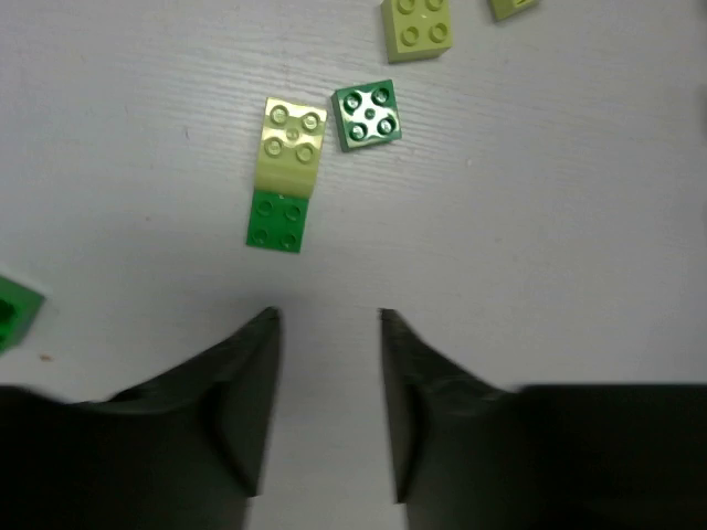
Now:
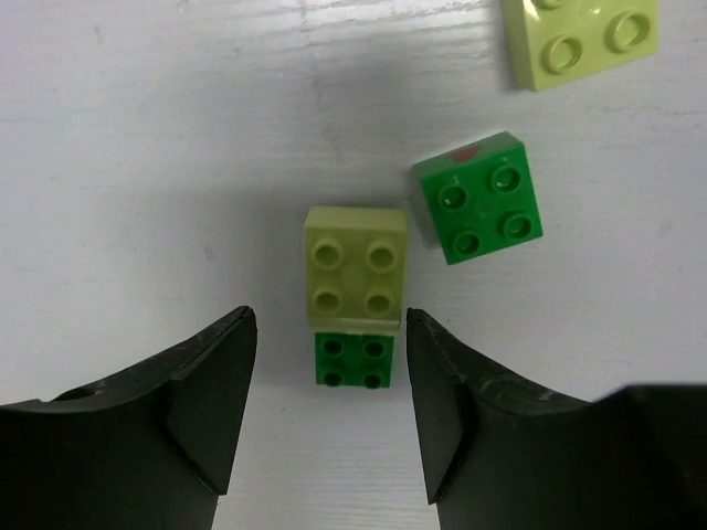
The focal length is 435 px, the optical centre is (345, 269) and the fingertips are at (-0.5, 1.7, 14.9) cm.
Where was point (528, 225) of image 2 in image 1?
[393, 126]
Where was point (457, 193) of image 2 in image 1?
[357, 99]
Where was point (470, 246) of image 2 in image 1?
[361, 136]
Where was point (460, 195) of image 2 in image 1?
[358, 101]
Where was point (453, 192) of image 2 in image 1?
[354, 99]
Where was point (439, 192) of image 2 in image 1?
[347, 95]
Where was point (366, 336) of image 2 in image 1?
[289, 199]
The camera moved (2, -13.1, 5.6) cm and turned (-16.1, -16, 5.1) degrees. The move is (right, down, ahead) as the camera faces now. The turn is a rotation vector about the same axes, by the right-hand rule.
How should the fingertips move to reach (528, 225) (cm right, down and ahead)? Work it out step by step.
Match in image 1: (393, 126)
Lens distortion: small
Without the rotation = (393, 126) rotated by (16.1, 16, -5.1) degrees = (520, -58)
Shift in y = -58 - 225 = -283 px
Pixels from centre = -58 - 269 = -327 px
Depth = (focal length * move down - pixels from centre * move ahead) / shift = (435 * (-13.1) - (-327) * 5.6) / (-283) = (-5698.5 - (-1831.2)) / (-283) = -3867.3 / (-283) = 13.7 cm
Right of the camera = (x - centre x) * depth / focal length = (528 - 345) * 13.7 / 435 = 5.8 cm
Down from the camera = (y - centre y) * depth / focal length = (225 - 269) * 13.7 / 435 = -1.4 cm
From the fingertips = (right, down, depth) - fingertips = (5.8, -1.4, 13.7) - (-0.5, 1.7, 14.9) = (6.3, -3.1, -1.2) cm
Is that point where the fingertips would close? no
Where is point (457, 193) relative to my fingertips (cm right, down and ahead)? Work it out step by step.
Match in image 1: (357, 99)
Lens distortion: small
Without the rotation = (357, 99) rotated by (16.1, 16, -5.1) degrees = (472, -85)
Shift in y = -85 - 193 = -278 px
Pixels from centre = -85 - 269 = -354 px
Depth = (focal length * move down - pixels from centre * move ahead) / shift = (435 * (-13.1) - (-354) * 5.6) / (-278) = (-5698.5 - (-1982.4)) / (-278) = -3716.1 / (-278) = 13.4 cm
Right of the camera = (x - centre x) * depth / focal length = (457 - 345) * 13.4 / 435 = 3.5 cm
Down from the camera = (y - centre y) * depth / focal length = (193 - 269) * 13.4 / 435 = -2.3 cm
From the fingertips = (right, down, depth) - fingertips = (3.5, -2.3, 13.4) - (-0.5, 1.7, 14.9) = (4.0, -4.0, -1.5) cm
Is that point where the fingertips would close? no
